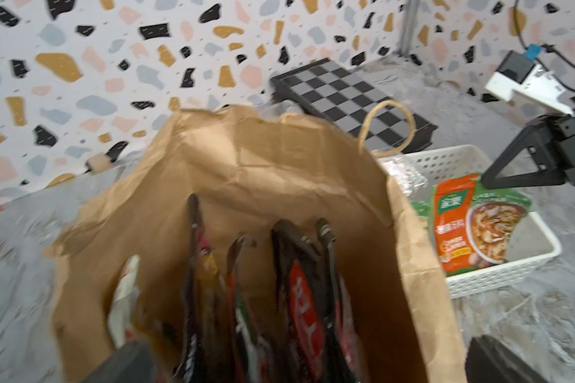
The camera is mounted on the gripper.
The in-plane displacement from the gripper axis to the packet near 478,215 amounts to 8 in to the right and 6 in down.
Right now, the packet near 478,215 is 15 in from the gripper tips.
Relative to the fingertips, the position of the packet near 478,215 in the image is higher.
